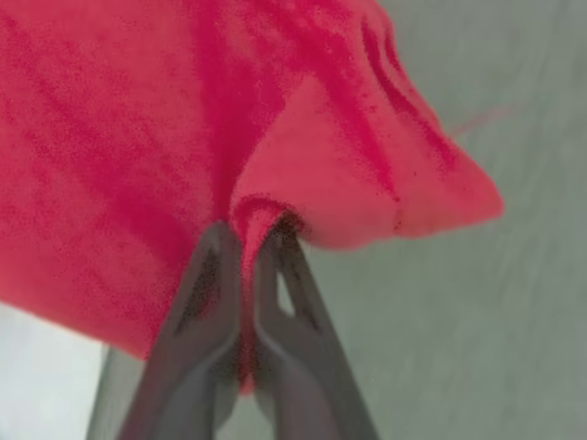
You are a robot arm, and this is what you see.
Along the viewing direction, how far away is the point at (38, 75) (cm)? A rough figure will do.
Approx. 14 centimeters
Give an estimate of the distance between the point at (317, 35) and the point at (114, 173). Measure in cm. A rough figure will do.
Approx. 6 centimeters
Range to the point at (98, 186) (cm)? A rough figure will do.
Approx. 14 centimeters
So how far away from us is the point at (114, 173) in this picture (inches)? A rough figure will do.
Approx. 6 inches
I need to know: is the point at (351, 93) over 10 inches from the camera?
No
